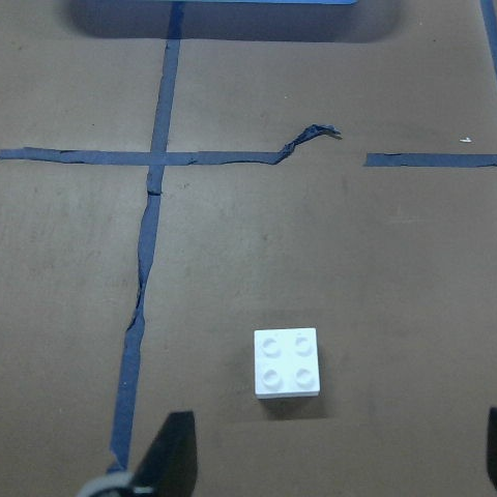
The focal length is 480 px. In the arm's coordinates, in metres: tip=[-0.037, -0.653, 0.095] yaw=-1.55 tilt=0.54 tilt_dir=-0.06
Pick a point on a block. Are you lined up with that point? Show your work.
Block: pixel (286, 352)
Where the gripper would land: (321, 443)
Gap right in the picture ≈ -0.018 m
Gap up in the picture ≈ 0.042 m
Picture right, in the arm's axes = (cos(yaw), sin(yaw)) = (cos(-1.55), sin(-1.55)) = (0.021, -1.000)
Picture up, in the arm's axes = (-sin(yaw), cos(yaw)) = (1.000, 0.021)
Move = gap right × picture right + gap up × picture up = -0.018 × (0.021, -1.000) + 0.042 × (1.000, 0.021) = (0.042, 0.019) m
New position = tip + move = (-0.037, -0.653) + (0.042, 0.019) = (0.005, -0.634) m
Distance to move = √(0.042² + 0.019²) = 0.046 m
Lined up (within 0.02 m)? 0.046 ≥ 0.02, so no
